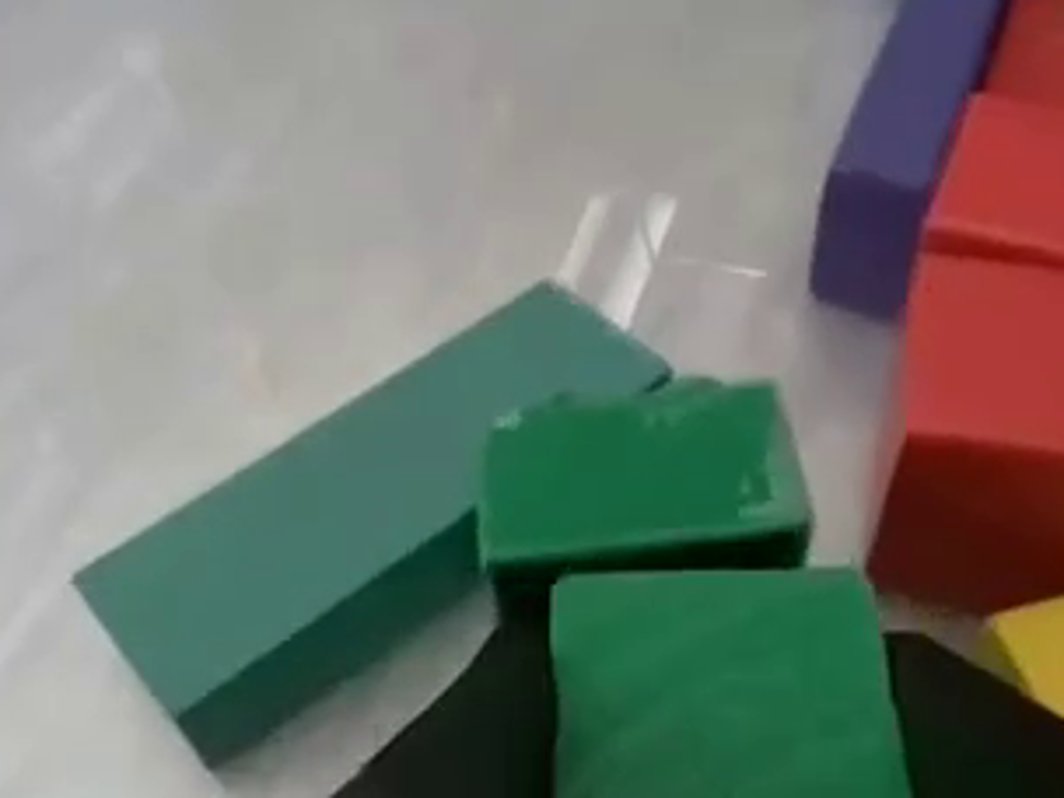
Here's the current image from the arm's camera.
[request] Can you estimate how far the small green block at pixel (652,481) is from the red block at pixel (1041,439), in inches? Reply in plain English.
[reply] My estimate is 1.6 inches.
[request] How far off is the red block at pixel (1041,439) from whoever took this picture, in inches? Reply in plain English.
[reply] 4.6 inches or so.
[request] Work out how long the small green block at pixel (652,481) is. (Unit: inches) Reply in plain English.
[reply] About 1.2 inches.
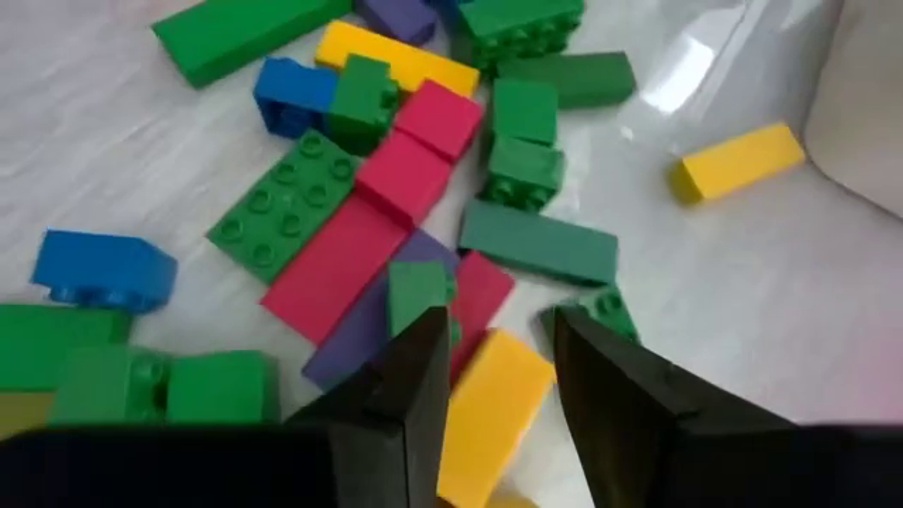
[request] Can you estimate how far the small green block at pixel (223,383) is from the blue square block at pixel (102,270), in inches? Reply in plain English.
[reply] My estimate is 2.3 inches.
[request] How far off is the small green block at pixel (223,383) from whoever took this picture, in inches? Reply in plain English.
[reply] 6.2 inches or so.
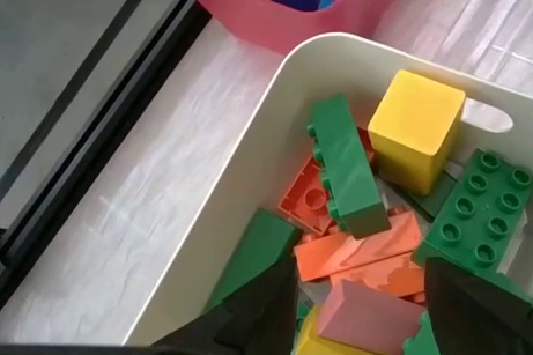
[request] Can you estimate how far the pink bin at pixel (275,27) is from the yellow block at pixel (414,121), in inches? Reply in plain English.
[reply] My estimate is 4.8 inches.
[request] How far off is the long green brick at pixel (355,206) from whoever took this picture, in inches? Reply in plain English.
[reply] 6.3 inches or so.
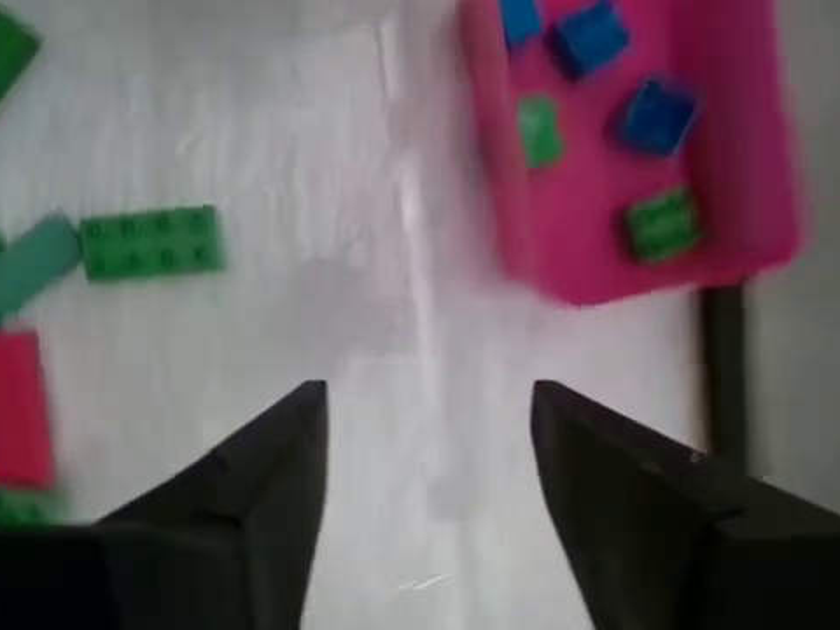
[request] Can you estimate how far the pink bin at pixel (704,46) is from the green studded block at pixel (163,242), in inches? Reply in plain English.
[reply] My estimate is 11.4 inches.
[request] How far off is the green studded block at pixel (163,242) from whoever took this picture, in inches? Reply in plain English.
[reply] 10.9 inches or so.
